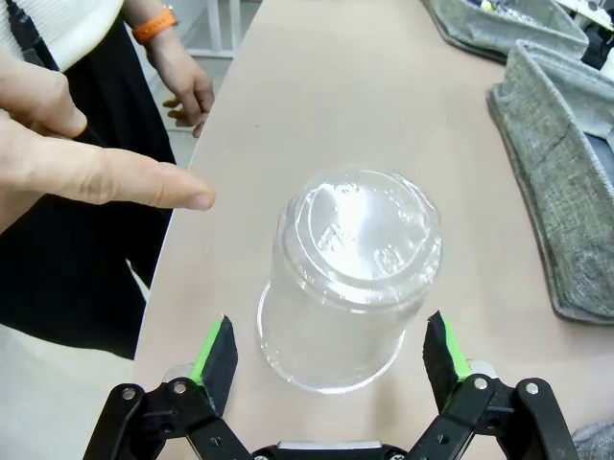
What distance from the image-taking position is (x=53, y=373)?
2.850 ft

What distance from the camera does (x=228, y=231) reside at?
23.1 centimetres

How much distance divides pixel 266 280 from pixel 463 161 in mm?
197

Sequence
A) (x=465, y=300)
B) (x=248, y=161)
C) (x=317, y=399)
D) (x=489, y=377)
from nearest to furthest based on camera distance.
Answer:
(x=489, y=377) → (x=317, y=399) → (x=465, y=300) → (x=248, y=161)

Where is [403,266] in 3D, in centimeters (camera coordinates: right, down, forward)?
(2.9, 1.0, 10.9)

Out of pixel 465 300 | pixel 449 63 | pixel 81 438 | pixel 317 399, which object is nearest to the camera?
pixel 317 399

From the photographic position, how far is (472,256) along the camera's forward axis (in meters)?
0.23

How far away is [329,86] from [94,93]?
220 mm

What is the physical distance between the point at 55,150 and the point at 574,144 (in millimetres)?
304

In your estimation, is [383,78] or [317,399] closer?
[317,399]

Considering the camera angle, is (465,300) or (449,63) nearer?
(465,300)

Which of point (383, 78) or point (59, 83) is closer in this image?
point (59, 83)

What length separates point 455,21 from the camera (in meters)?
0.38

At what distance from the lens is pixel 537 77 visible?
0.786 feet

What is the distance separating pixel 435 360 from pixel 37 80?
0.656 feet

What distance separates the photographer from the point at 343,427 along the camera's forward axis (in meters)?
0.17

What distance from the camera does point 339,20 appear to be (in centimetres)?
40.4

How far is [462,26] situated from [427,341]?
42.0cm

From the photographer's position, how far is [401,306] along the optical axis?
0.11 metres

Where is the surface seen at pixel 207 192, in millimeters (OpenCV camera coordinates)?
(-42, -17, 136)

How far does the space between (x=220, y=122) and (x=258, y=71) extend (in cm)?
8.5

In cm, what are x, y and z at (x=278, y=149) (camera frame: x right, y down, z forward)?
(-2.6, -6.7, 27.2)

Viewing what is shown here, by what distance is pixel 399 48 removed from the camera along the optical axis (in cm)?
37.6
